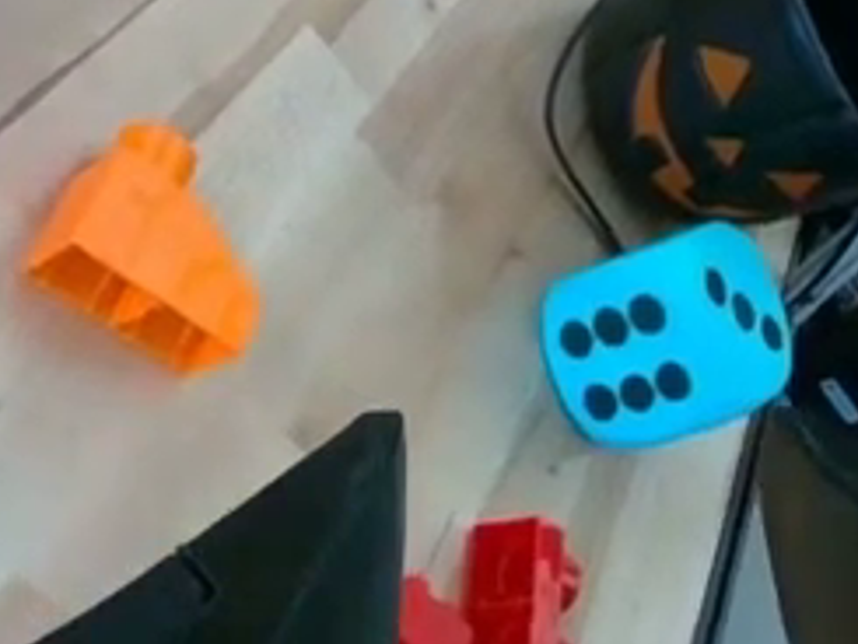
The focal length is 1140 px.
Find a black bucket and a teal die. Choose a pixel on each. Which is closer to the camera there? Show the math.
Black bucket: at (712, 106), depth ≈ 52.3 cm
Teal die: at (667, 330), depth ≈ 46.2 cm
Comparison: 46.2 < 52.3
Closer: teal die
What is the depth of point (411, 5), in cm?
50.6
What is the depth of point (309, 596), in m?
0.07
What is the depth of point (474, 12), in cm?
54.2
